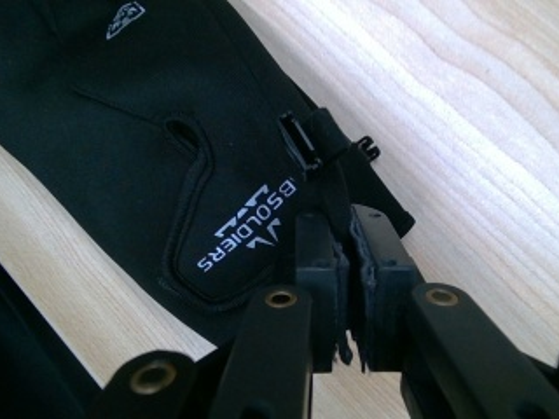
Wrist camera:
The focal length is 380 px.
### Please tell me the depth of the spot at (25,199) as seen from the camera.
I'd say 19.9 cm.

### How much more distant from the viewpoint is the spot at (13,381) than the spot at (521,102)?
I'd say 3.8 cm.

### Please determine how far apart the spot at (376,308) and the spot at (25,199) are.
My estimate is 19.4 cm.

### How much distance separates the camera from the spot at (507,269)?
Depth: 16.4 cm.

